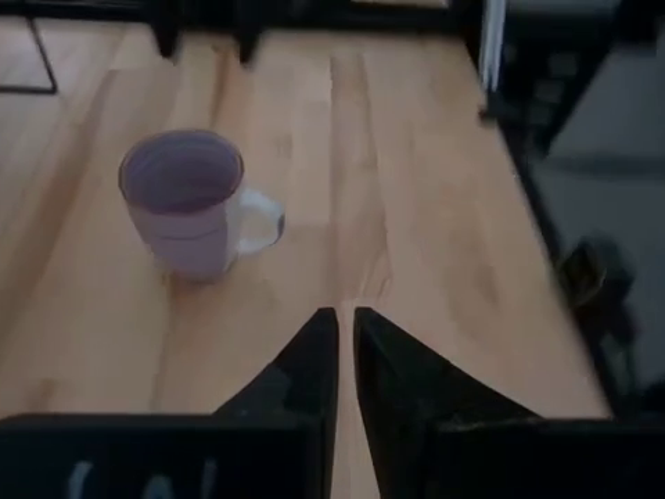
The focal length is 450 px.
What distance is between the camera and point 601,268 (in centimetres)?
35.8

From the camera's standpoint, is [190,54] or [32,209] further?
[190,54]

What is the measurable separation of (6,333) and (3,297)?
3.4 cm

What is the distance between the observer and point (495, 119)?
0.546 meters

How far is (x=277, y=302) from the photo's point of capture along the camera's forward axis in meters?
0.370

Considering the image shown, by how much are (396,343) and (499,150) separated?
1.585 feet

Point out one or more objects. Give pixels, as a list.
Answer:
- mug (184,205)

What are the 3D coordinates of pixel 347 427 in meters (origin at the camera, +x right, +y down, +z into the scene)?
(0.010, 0.126, 0.316)

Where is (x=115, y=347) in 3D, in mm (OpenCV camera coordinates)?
(-166, 75, 333)

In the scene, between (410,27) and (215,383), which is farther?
(410,27)

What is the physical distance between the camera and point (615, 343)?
0.362 metres

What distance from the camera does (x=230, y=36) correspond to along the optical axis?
61.0 centimetres

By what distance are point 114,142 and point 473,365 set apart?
16.30 inches

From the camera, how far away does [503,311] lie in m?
0.387

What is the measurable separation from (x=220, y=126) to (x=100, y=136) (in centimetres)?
12.9

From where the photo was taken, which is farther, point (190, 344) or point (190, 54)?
point (190, 54)

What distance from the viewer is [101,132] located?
1.556 ft

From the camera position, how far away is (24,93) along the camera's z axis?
501 mm
